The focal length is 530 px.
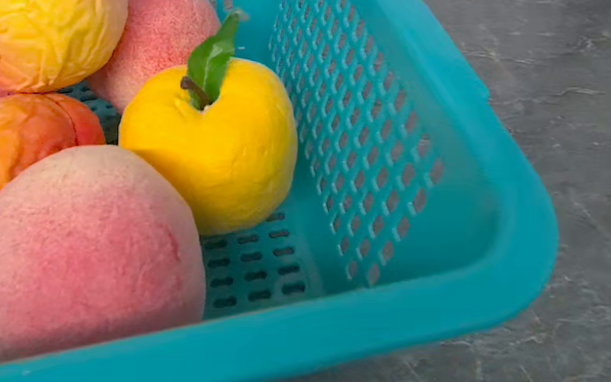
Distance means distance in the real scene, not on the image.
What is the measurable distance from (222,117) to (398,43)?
72 mm

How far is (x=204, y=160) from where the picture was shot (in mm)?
203

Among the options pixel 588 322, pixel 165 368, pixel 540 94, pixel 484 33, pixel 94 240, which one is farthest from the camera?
pixel 484 33

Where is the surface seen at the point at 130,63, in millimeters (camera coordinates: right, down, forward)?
(-85, -58, 244)

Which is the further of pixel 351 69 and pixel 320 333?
pixel 351 69

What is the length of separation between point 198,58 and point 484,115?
11.5 centimetres

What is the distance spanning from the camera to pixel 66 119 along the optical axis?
215 millimetres

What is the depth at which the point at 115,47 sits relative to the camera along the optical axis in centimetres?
22.4

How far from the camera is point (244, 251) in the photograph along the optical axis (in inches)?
9.92

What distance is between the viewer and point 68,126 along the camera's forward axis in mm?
214

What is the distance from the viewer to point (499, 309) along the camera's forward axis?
134mm

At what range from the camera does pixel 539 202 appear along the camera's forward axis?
0.495 feet

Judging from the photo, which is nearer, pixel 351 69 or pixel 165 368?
pixel 165 368

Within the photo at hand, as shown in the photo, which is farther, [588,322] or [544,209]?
[588,322]

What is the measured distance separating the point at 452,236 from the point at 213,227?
0.099 m

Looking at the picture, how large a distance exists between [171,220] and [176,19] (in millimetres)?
125

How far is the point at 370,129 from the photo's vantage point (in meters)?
0.215

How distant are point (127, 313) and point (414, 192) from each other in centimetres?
9.9

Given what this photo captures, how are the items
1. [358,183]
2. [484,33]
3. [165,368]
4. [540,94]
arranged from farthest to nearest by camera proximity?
[484,33], [540,94], [358,183], [165,368]

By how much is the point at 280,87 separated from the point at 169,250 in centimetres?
9.7

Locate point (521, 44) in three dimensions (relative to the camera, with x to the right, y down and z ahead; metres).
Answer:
(0.144, -0.094, 0.365)

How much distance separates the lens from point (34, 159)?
0.654 feet

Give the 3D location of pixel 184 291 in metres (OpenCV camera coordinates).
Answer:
(-0.036, 0.027, 0.159)
